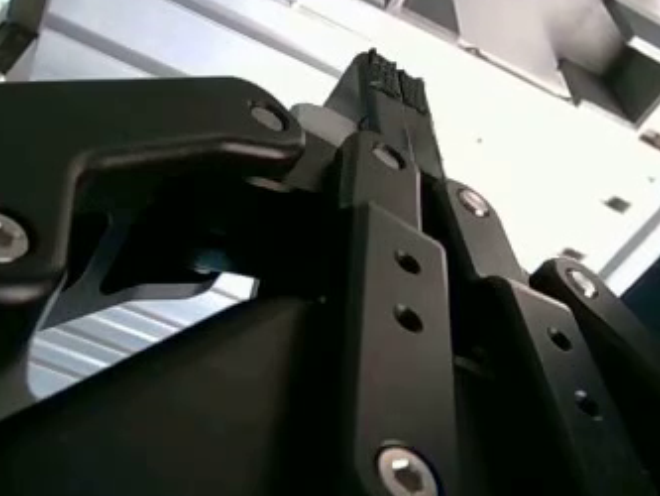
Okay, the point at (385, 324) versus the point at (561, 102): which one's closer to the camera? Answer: The closer one is the point at (385, 324).
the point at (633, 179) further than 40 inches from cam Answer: no
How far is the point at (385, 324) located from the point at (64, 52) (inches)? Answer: It comes to 13.2 inches.
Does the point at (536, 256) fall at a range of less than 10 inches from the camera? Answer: no
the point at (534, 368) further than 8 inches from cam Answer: no
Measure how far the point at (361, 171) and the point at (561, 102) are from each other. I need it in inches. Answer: It comes to 11.6 inches.
